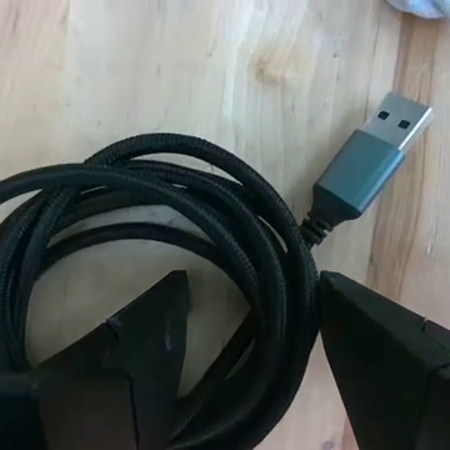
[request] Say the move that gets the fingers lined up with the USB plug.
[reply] right by 26 millimeters, then up by 35 millimeters
